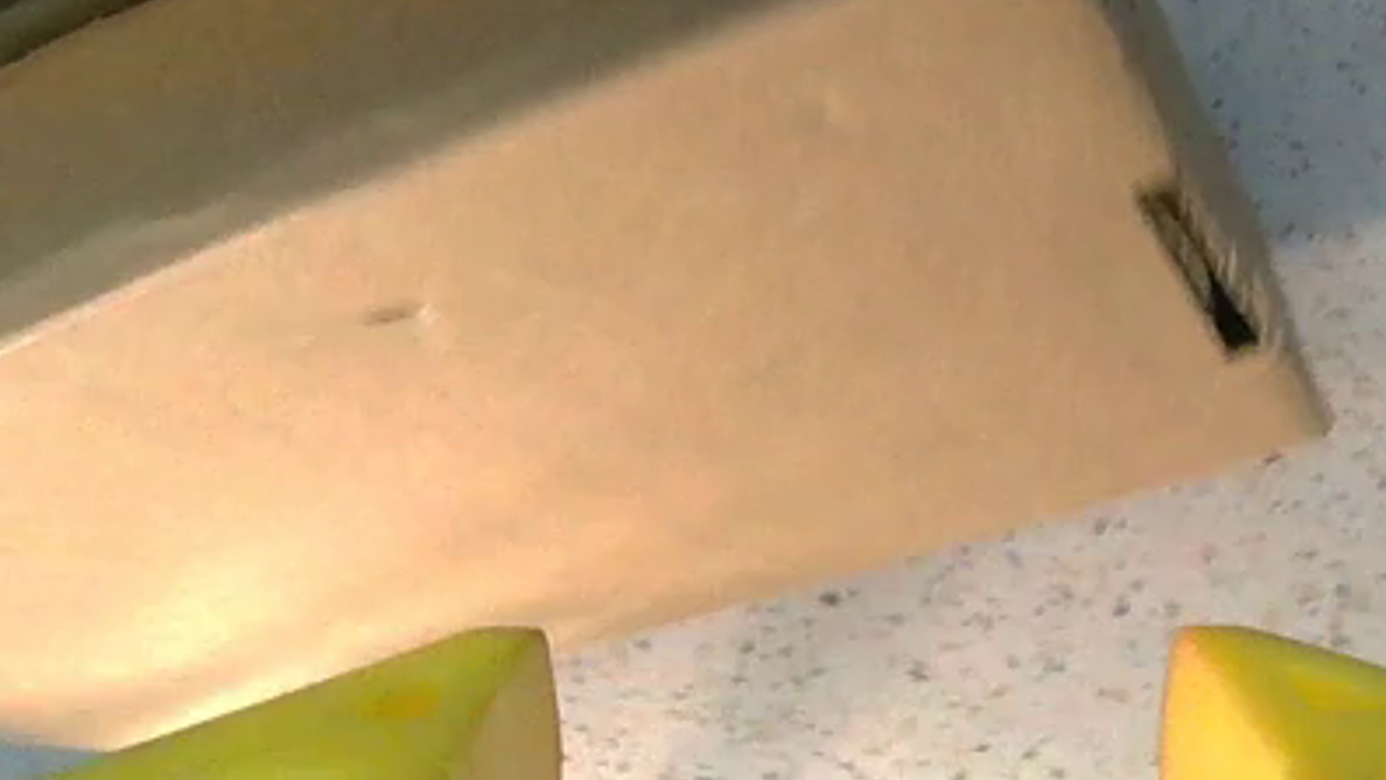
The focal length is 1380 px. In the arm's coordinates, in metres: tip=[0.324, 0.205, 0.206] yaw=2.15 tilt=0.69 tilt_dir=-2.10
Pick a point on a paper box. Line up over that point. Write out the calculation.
Paper box: pixel (523, 145)
Spot straight below the gripper: (1198, 496)
Gap right in the image ≈ -0.048 m
Gap up in the image ≈ 0.048 m
Image right, in the arm's axes = (cos(yaw), sin(yaw)) = (cos(2.15), sin(2.15)) = (-0.547, 0.837)
Image up, in the arm's axes = (-sin(yaw), cos(yaw)) = (-0.837, -0.547)
Move = gap right · image right + gap up · image up = -0.048 · (-0.547, 0.837) + 0.048 · (-0.837, -0.547) = (-0.014, -0.066) m
Target = tip + move = (0.324, 0.205) + (-0.014, -0.066) = (0.310, 0.139) m
Distance to move = √((-0.014)² + (-0.066)²) = 0.067 m
Lined up before the move (within 0.02 m)? 0.067 ≥ 0.02, so no
